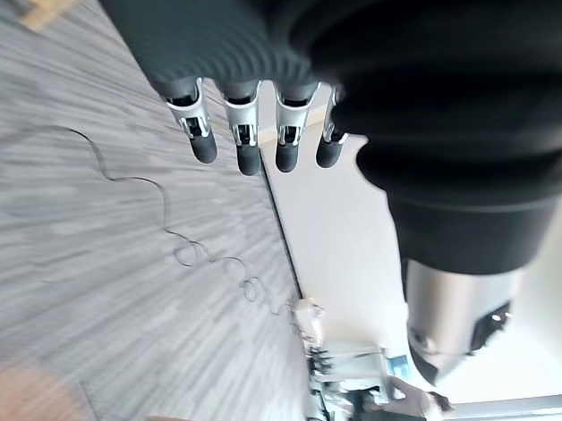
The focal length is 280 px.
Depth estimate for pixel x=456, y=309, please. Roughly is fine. 11 cm
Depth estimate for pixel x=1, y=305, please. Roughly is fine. 55 cm
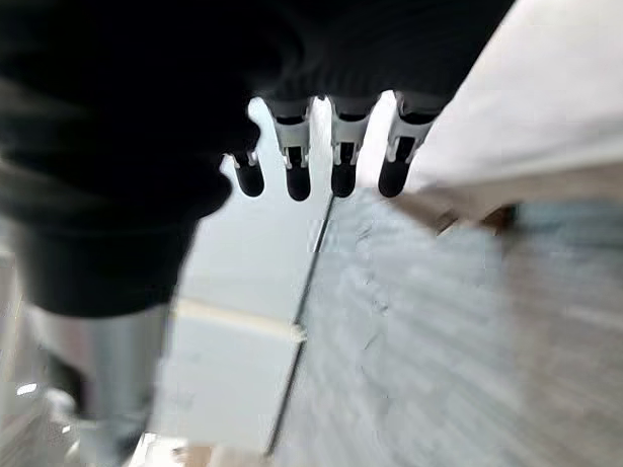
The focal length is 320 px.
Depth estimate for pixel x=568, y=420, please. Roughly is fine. 61 cm
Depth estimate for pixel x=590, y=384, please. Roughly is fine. 60 cm
